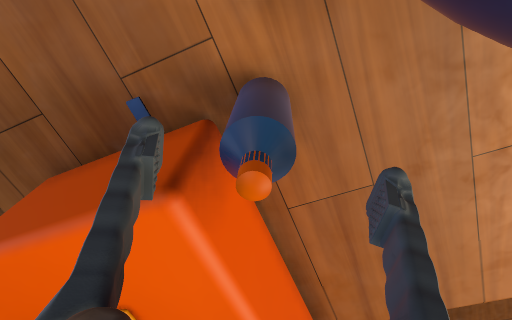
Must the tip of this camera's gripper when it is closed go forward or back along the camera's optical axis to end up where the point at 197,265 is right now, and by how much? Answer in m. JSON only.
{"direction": "forward", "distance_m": 0.027}

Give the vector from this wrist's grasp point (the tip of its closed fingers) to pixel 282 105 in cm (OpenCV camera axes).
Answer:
(1.2, -4.4, 4.7)

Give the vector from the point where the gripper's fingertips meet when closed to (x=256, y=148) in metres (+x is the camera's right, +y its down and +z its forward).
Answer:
(-0.008, -0.010, 0.003)

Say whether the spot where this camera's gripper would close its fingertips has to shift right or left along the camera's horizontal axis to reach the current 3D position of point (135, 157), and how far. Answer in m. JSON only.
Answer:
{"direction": "left", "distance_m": 0.062}

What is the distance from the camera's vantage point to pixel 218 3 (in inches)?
9.88

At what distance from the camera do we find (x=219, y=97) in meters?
0.290

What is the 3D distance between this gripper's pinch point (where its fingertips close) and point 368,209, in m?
0.064

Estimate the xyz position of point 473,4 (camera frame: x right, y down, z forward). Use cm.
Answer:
(7.1, -5.1, 9.6)

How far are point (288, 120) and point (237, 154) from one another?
1.88 inches

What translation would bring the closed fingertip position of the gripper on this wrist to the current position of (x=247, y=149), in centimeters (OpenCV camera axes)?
(-1.3, -0.9, 0.4)

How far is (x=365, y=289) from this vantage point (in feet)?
1.341

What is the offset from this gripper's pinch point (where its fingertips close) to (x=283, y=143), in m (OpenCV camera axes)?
(0.009, -0.013, 0.010)

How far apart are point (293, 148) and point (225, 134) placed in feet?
0.149

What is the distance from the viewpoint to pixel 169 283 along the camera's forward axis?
215 mm

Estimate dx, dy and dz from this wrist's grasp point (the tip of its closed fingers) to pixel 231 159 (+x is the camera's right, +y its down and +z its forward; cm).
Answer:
(-2.4, -0.3, 1.4)

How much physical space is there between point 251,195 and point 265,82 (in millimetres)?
133

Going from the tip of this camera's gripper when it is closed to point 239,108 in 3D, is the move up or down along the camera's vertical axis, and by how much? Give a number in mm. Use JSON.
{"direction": "up", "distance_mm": 40}

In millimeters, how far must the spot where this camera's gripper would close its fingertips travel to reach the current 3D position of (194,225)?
65

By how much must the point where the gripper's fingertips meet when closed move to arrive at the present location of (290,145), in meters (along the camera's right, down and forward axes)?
(0.014, -0.012, 0.014)

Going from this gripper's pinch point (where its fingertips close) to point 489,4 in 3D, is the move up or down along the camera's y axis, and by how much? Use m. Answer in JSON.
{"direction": "up", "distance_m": 0.051}
